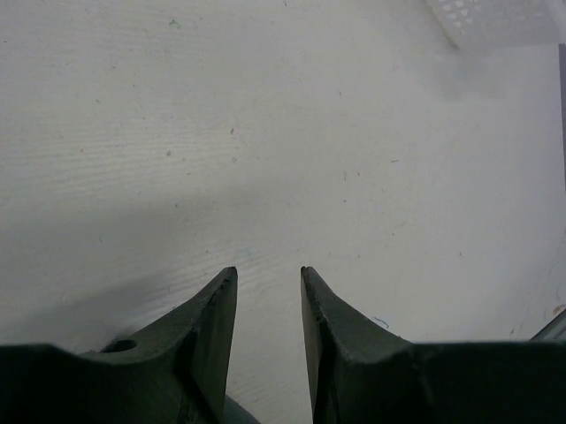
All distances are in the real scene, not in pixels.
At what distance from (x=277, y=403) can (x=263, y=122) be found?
200 millimetres

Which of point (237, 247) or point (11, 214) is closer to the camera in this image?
point (11, 214)

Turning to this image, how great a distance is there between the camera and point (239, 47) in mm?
225

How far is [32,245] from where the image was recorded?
0.546ft

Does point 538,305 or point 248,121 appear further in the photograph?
point 538,305

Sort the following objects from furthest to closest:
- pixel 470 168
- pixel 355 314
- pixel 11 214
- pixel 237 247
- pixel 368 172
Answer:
pixel 470 168, pixel 368 172, pixel 237 247, pixel 11 214, pixel 355 314

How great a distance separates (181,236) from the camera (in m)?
0.207

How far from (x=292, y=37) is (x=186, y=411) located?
247 millimetres

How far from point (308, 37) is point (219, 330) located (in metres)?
0.229

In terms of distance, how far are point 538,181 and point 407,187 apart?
0.942 feet

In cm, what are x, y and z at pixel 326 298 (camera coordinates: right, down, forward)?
(1.2, 2.6, 10.6)

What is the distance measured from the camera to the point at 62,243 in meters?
0.173

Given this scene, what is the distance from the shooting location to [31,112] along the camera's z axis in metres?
0.166

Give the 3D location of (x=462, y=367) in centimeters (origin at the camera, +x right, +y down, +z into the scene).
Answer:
(1.6, 1.4, 3.2)

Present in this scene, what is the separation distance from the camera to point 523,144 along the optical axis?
44.9cm

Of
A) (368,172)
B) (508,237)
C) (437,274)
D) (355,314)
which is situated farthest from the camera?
(508,237)

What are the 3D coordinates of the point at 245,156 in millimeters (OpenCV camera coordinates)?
(-29, -39, 229)

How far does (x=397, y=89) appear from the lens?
310 mm

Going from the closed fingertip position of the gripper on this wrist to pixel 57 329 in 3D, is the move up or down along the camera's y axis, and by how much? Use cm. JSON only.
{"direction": "down", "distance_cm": 3.4}

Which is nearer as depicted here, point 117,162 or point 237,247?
point 117,162

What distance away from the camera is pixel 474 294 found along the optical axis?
0.391 meters

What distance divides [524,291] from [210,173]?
1.517 feet

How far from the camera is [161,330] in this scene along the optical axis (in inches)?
3.20

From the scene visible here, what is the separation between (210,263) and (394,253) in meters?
0.175

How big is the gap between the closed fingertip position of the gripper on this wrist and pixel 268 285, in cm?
9.6

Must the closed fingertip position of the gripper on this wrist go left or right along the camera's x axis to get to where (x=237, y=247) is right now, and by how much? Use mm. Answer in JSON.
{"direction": "left", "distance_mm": 26}

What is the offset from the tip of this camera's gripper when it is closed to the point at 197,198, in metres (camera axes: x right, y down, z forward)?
(-0.048, -0.035, 0.063)
